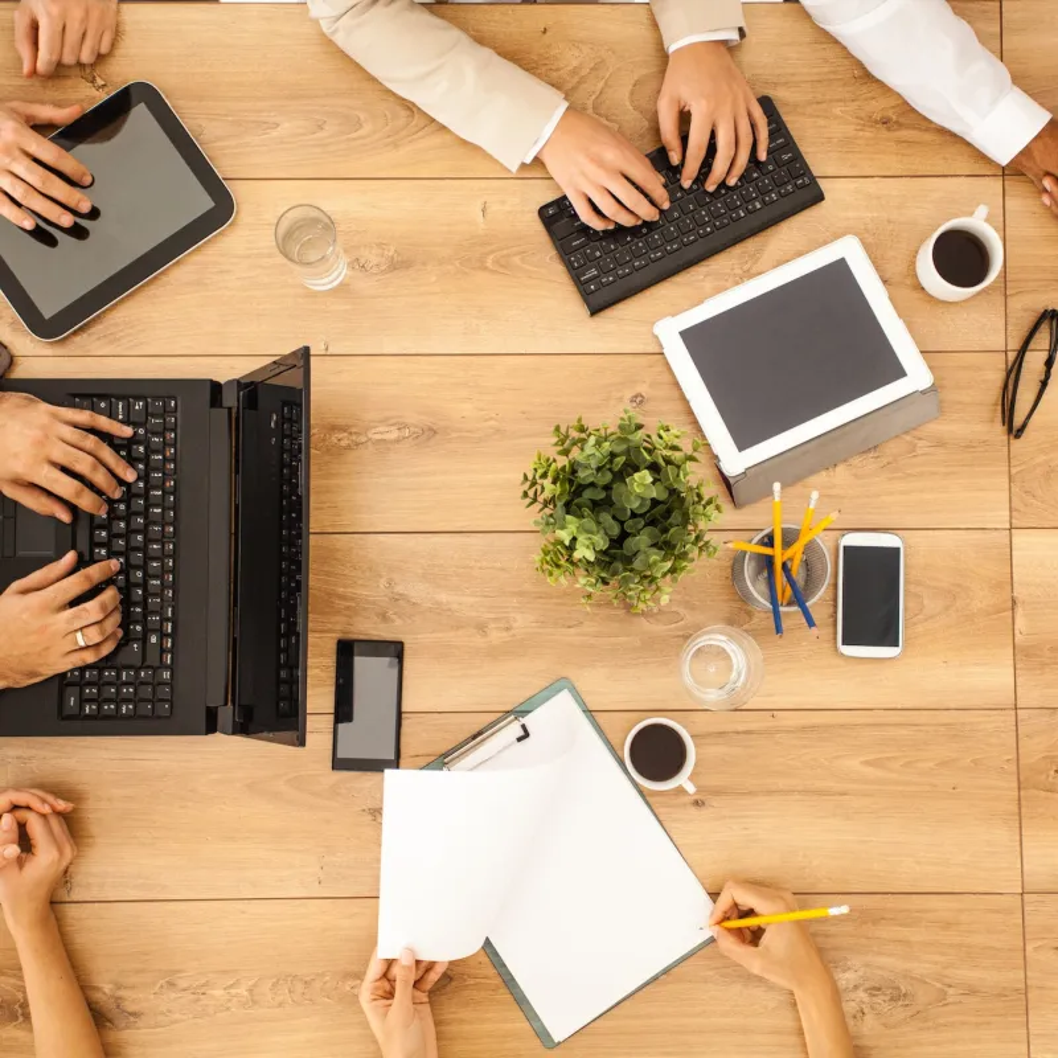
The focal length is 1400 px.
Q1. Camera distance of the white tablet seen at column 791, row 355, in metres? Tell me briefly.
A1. 1.44 metres or so.

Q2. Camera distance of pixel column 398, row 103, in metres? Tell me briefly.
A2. 1.50 metres or so.

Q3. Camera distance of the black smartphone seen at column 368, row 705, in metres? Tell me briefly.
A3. 1.46 metres or so.

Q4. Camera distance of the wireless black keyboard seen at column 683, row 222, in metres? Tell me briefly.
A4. 1.48 metres or so.

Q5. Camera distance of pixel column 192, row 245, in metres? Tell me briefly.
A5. 1.47 metres or so.

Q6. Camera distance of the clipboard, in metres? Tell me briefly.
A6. 1.46 metres or so.

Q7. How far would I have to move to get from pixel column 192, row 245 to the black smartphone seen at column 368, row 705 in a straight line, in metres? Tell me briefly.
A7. It's about 0.52 metres.

